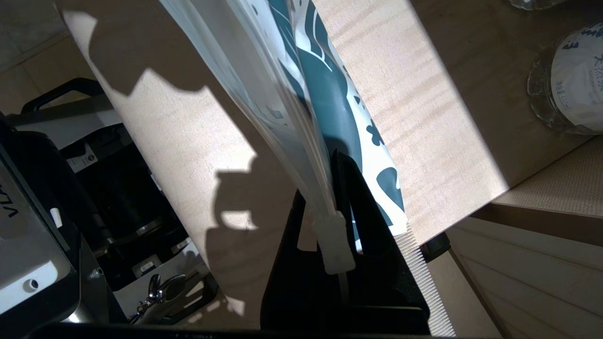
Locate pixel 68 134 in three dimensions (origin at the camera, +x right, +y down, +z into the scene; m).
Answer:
(-0.523, -0.072, 0.664)

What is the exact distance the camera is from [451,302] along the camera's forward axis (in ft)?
3.340

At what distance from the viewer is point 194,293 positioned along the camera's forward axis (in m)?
0.707

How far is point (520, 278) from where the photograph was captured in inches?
27.55

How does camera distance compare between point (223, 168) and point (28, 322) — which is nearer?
point (223, 168)

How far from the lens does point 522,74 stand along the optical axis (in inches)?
8.37

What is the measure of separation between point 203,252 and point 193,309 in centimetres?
61.9

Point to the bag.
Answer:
(325, 94)

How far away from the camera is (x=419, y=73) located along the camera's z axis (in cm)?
20.5

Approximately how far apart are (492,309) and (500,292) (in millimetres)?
180

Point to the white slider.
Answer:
[337,249]

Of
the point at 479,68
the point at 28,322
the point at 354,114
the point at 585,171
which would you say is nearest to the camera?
the point at 354,114

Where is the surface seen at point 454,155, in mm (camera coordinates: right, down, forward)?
(103, -8, 207)

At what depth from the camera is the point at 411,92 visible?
204mm

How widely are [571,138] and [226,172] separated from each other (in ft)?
0.797

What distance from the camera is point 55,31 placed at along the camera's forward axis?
921 mm

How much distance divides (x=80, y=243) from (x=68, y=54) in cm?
88.8

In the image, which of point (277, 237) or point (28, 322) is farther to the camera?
point (28, 322)

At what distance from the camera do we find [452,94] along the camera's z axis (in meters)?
0.207
